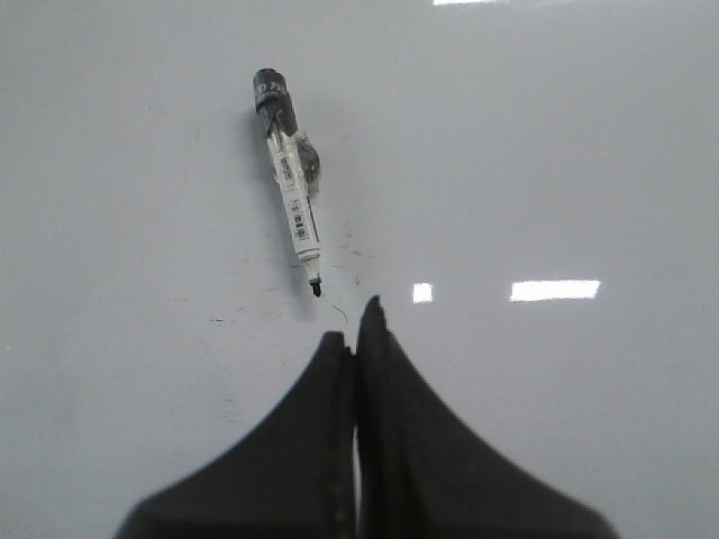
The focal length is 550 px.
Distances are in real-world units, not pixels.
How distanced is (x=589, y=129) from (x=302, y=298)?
0.206 meters

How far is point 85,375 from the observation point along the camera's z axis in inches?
12.97

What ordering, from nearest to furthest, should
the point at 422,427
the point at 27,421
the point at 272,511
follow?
the point at 272,511 < the point at 422,427 < the point at 27,421

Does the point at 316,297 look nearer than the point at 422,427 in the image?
No

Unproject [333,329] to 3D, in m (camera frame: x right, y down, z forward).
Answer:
(-0.017, 0.052, 0.334)

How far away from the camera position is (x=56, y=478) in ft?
1.046

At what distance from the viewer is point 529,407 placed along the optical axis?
321mm

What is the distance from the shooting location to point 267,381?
1.075ft

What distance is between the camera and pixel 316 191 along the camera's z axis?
343 mm

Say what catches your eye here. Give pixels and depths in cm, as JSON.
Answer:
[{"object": "marker", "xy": [290, 191], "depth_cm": 32.1}]

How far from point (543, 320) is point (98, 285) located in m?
0.270

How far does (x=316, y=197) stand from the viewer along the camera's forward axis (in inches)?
13.62

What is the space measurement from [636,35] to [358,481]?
1.144 ft

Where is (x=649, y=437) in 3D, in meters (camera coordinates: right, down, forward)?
(0.164, 0.110, 0.316)

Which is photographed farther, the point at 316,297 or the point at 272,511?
the point at 316,297

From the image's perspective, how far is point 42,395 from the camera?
0.327m

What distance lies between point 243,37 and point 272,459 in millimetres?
341

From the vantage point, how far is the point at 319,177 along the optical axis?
1.121 ft
